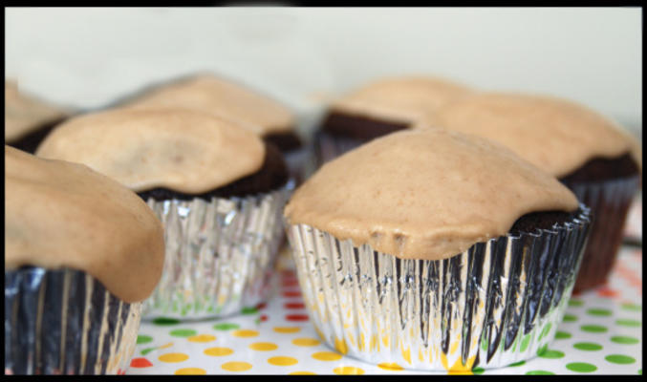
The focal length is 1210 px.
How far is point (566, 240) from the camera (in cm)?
28.4
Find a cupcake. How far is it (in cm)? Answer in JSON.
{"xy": [436, 253], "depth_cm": 26.7}
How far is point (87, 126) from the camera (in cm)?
30.8
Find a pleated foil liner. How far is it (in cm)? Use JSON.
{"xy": [440, 296], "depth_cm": 27.4}
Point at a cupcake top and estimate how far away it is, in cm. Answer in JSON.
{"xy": [424, 195], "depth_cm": 27.4}
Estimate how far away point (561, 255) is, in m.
0.28
